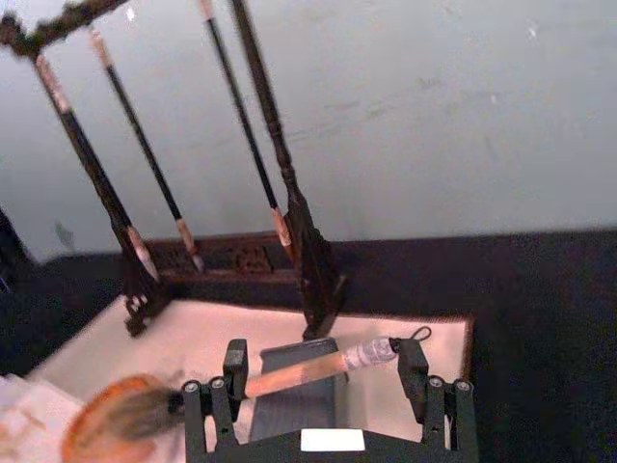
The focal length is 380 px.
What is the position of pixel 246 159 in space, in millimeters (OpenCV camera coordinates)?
(-86, -103, 544)

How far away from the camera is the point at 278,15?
0.42 m

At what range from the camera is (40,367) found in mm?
479

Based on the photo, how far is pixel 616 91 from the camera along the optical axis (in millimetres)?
339

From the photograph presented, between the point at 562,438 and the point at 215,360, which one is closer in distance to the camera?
the point at 562,438

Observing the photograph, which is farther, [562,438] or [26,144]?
[26,144]

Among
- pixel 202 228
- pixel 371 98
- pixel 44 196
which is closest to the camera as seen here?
pixel 371 98

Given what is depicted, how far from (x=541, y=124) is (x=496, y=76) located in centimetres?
6.6

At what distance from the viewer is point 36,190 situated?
2.675 ft

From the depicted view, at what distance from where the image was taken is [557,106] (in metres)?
0.36

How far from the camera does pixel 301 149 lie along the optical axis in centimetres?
49.8

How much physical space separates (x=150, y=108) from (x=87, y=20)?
0.23m

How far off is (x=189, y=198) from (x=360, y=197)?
297 mm

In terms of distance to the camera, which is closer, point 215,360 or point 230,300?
point 215,360

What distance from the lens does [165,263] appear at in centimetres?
46.3

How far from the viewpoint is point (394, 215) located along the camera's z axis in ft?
1.61

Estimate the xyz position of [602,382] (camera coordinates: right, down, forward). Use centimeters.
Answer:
(19.9, 10.2, 25.4)

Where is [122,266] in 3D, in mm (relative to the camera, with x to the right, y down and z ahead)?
(-227, 43, 468)

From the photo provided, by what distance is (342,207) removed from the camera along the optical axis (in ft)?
1.70

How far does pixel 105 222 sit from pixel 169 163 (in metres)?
0.27

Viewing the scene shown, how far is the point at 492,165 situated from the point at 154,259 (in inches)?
16.01

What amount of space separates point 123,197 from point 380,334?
56.0 centimetres

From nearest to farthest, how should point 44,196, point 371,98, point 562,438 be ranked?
point 562,438 → point 371,98 → point 44,196
